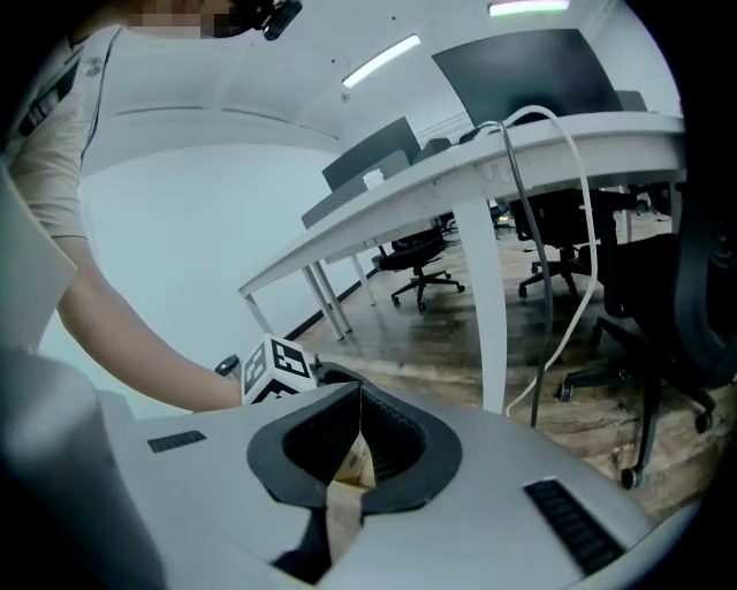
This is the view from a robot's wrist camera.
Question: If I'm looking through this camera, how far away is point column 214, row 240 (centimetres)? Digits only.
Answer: 130.6

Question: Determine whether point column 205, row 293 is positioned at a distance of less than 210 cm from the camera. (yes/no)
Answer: yes

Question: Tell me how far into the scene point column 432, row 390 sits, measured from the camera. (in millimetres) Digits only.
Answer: 692

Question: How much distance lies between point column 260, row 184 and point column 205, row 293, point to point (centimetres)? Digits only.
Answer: 141.4

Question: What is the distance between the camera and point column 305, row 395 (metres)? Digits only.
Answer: 0.088

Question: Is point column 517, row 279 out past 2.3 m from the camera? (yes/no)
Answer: no

